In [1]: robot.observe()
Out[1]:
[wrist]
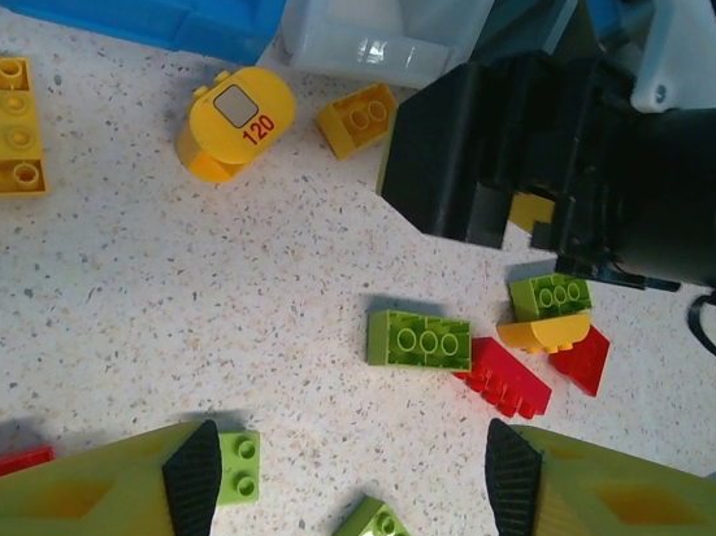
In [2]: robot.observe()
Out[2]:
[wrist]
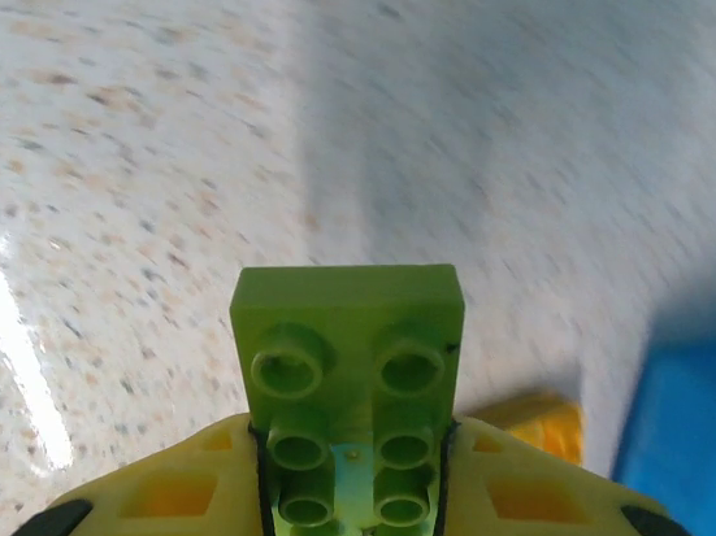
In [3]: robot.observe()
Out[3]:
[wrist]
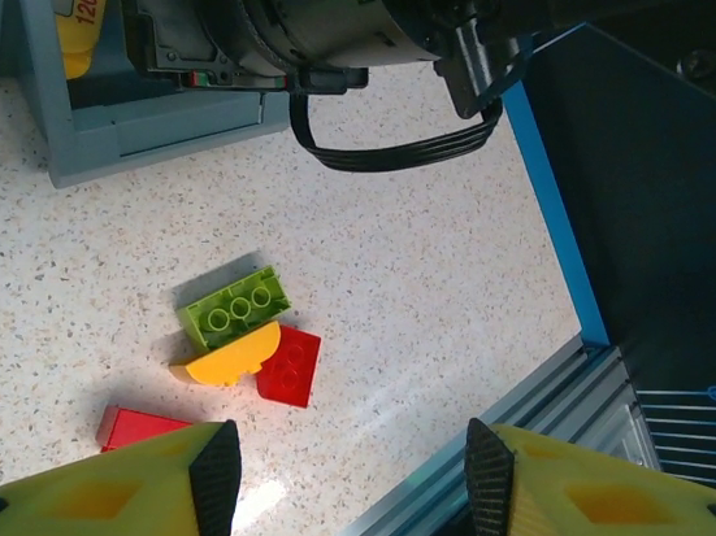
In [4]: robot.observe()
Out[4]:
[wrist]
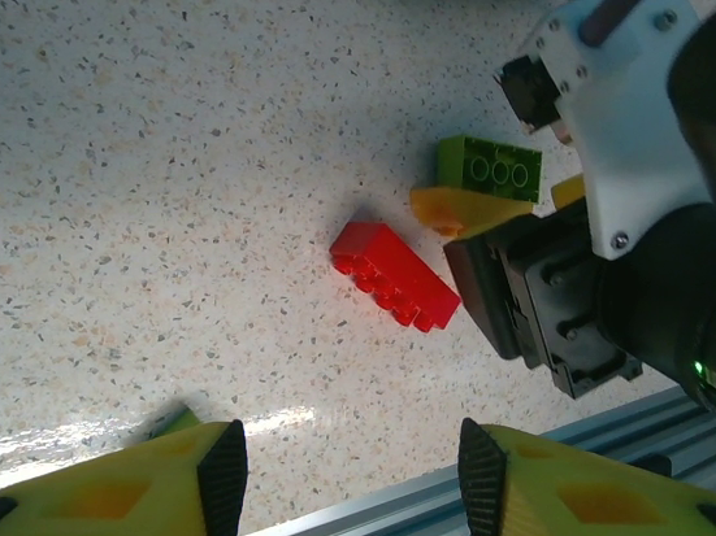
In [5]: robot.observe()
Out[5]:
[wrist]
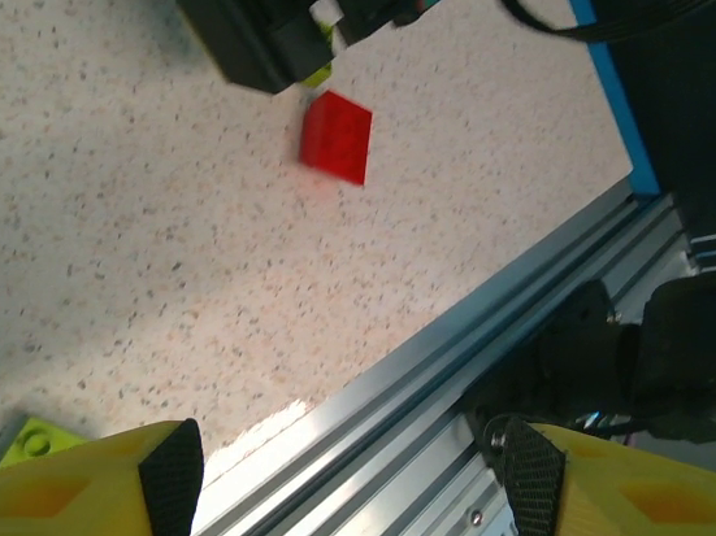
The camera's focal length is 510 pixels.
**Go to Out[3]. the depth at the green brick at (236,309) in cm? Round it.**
32 centimetres

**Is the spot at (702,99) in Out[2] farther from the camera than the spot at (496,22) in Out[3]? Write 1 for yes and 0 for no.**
1

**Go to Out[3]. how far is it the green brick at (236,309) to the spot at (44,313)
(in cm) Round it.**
10 centimetres

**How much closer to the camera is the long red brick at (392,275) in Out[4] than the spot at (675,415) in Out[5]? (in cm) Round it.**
5 centimetres

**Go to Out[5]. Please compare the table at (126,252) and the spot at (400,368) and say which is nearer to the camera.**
The table at (126,252)

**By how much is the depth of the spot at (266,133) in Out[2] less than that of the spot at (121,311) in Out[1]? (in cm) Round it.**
10 centimetres

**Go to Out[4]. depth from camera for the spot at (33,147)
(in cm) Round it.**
18 centimetres

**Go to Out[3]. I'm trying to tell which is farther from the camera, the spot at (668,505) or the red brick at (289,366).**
The red brick at (289,366)

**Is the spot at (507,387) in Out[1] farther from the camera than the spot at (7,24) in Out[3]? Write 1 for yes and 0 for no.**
1

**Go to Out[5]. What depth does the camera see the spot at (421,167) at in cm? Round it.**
34 centimetres

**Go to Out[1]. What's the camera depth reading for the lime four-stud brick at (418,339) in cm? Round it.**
30 centimetres

